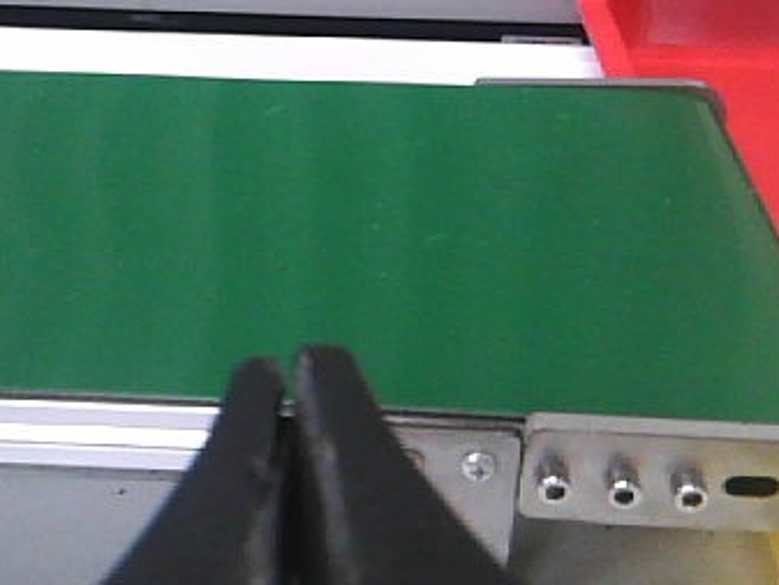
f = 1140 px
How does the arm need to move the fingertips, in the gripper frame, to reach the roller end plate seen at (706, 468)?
You'd move 8.6 cm right, 8.0 cm down and 10.4 cm forward.
